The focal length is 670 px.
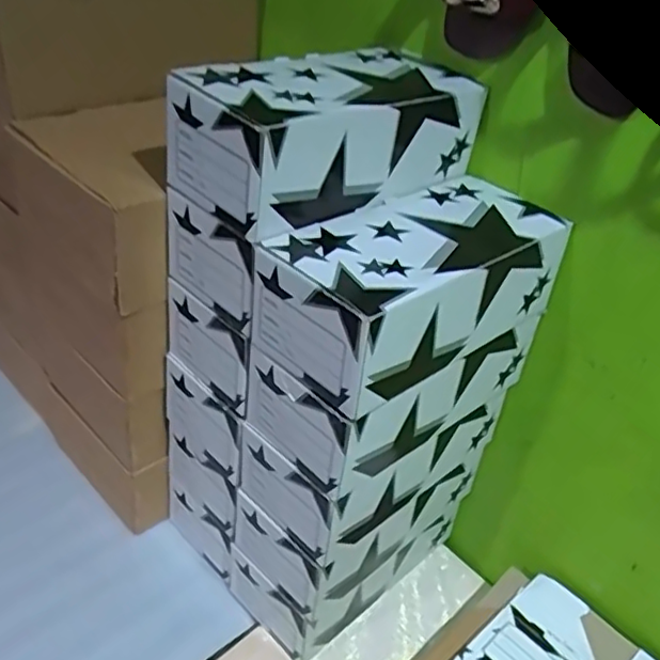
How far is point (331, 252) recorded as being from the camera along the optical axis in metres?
0.506

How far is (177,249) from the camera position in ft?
1.960

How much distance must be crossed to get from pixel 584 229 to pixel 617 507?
28.8 centimetres

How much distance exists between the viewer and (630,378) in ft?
2.026

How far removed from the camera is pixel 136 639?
2.389 feet

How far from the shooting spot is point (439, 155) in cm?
61.5

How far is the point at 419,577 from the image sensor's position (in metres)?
0.818

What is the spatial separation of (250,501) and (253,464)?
55mm

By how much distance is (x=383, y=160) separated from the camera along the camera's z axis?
0.566 meters

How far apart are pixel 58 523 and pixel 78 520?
0.081 feet

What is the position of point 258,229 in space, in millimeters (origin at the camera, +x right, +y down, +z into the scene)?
(-53, -75, 501)

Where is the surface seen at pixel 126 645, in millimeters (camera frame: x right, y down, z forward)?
(-219, 340, 721)

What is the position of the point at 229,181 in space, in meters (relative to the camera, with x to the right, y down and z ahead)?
(-0.076, -0.112, 0.502)

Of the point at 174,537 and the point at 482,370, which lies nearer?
the point at 482,370

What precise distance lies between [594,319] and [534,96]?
0.209 m

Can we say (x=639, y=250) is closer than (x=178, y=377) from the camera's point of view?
Yes

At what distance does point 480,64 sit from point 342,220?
8.09 inches

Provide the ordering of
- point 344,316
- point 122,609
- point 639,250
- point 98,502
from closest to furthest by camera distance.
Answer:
point 344,316 → point 639,250 → point 122,609 → point 98,502

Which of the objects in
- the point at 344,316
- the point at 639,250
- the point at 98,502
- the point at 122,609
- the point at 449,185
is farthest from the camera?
the point at 98,502

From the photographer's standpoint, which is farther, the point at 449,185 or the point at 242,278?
the point at 449,185

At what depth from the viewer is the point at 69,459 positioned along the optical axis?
2.936 ft

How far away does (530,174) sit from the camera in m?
0.616

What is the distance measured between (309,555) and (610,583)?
334 millimetres
